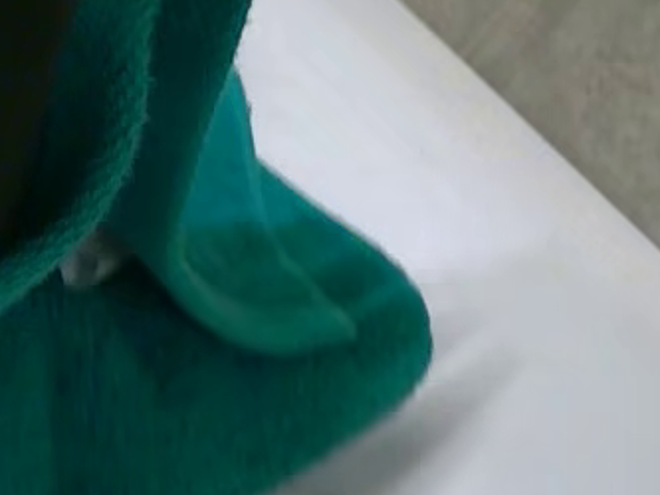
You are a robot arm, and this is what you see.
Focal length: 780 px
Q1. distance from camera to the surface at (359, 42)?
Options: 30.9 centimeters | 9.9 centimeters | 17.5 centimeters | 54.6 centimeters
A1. 54.6 centimeters

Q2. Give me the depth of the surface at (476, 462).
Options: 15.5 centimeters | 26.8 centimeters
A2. 26.8 centimeters

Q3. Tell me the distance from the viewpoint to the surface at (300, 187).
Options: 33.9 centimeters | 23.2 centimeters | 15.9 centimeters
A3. 33.9 centimeters

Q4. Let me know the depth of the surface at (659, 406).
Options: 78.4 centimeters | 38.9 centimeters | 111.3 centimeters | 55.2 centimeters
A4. 38.9 centimeters

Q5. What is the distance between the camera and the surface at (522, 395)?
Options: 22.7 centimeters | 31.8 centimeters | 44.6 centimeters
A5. 31.8 centimeters

